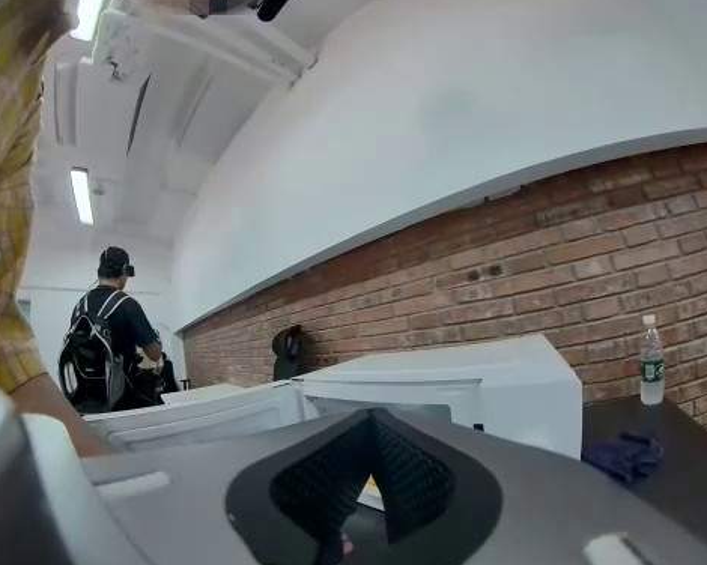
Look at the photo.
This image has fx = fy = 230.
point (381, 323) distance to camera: 87.3cm
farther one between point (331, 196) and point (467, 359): Point (331, 196)
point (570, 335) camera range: 45.5cm
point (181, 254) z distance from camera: 298.2cm
